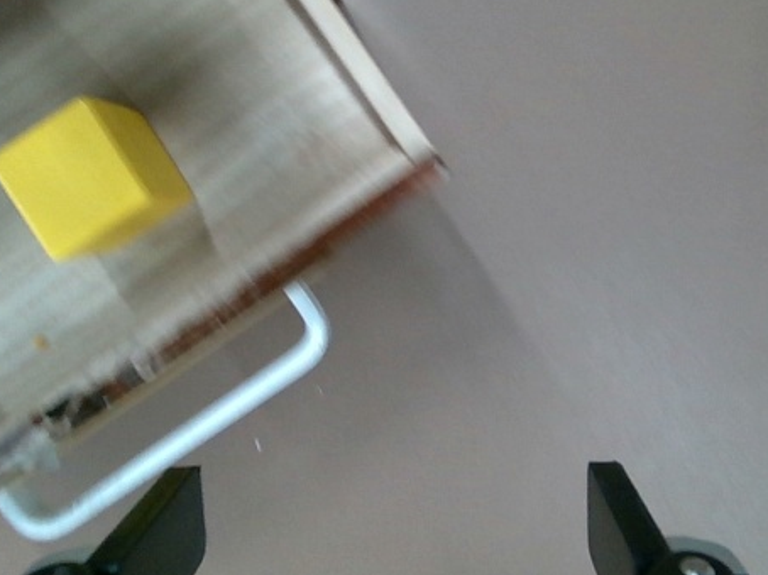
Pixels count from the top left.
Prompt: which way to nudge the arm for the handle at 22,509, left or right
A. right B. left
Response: B

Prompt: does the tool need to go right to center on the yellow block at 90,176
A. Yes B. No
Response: B

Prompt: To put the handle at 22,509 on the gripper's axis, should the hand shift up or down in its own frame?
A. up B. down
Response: B

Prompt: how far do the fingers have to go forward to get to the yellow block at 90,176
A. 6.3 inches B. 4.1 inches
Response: B

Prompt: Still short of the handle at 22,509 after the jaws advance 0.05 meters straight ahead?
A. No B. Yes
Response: B

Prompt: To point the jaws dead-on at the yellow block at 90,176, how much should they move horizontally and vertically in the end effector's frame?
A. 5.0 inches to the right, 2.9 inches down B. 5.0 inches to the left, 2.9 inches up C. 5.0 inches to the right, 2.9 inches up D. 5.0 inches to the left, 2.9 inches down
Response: B

